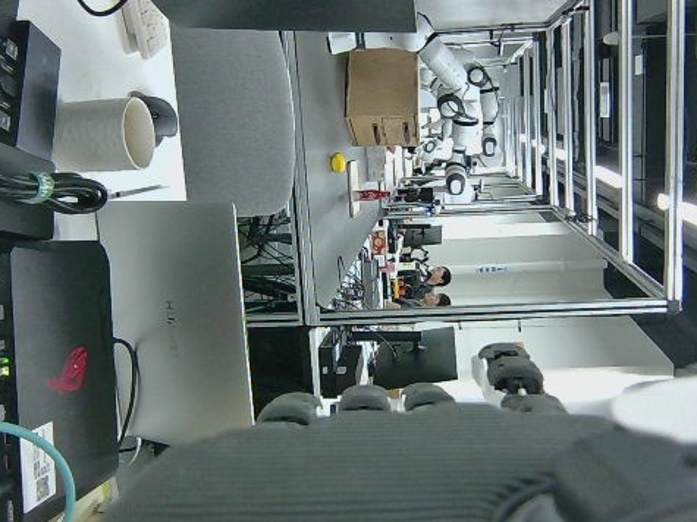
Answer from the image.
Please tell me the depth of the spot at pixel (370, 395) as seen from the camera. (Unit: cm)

approx. 15.4 centimetres

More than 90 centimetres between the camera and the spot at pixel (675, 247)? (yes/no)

yes

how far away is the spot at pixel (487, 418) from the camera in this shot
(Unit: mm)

approx. 107 millimetres

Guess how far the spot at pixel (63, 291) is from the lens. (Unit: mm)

approx. 739 millimetres

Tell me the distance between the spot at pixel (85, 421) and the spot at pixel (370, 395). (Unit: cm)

approx. 69.2 centimetres

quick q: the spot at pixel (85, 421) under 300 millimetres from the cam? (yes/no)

no

